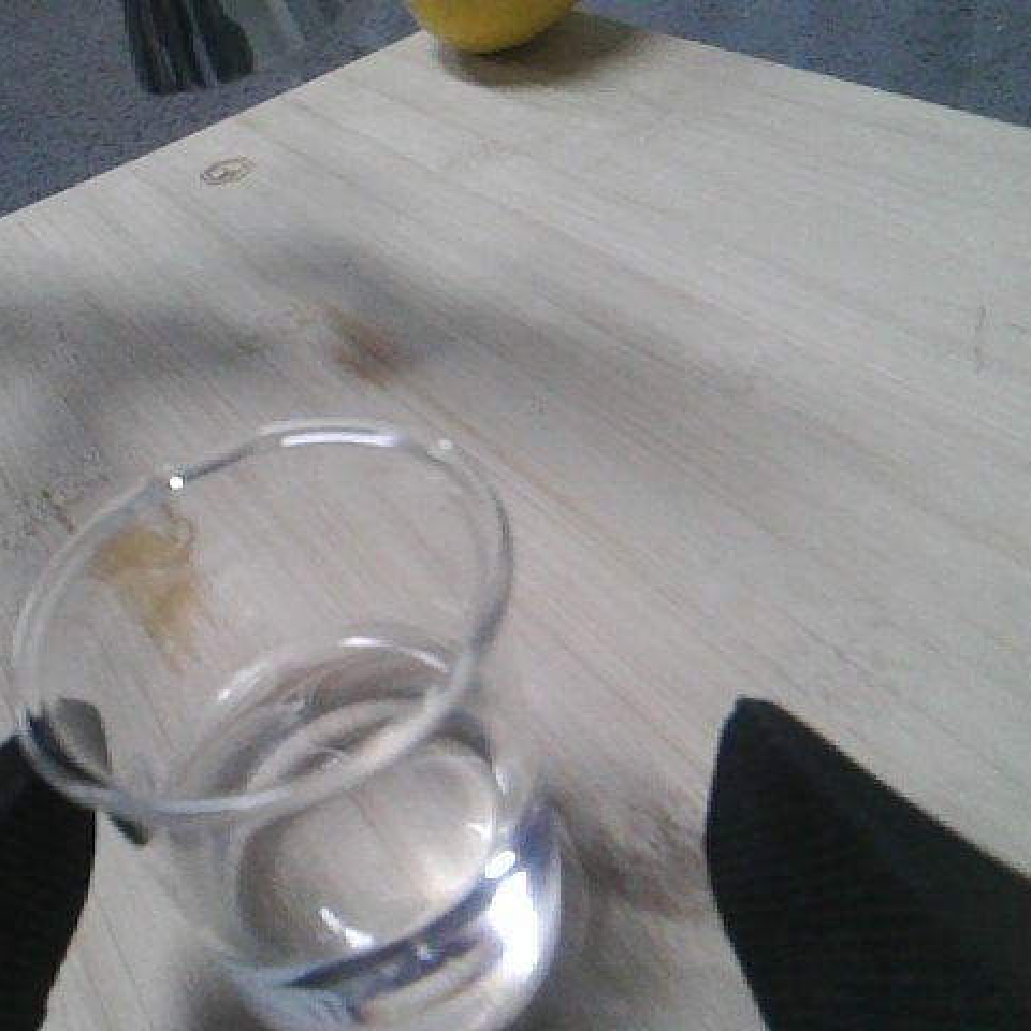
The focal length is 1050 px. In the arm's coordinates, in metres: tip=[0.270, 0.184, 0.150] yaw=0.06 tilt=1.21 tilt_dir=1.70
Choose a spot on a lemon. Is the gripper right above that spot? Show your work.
Lemon: pixel (488, 33)
Where the gripper would land: (458, 877)
Offset right in the image ≈ 0.025 m
Offset up in the image ≈ 0.268 m
Image right, in the arm's axes = (cos(yaw), sin(yaw)) = (cos(0.06), sin(0.06)) = (0.998, 0.060)
Image up, in the arm's axes = (-sin(yaw), cos(yaw)) = (-0.060, 0.998)
Move = offset right * image right + offset up * image up = 0.025 * (0.998, 0.060) + 0.268 * (-0.060, 0.998) = (0.009, 0.269) m
Target = tip + move = (0.270, 0.184) + (0.009, 0.269) = (0.279, 0.453) m
Distance to move = sqrt(0.009^2 + 0.269^2) = 0.269 m
Lined up (within 0.02 m)? 0.269 >= 0.02, so no
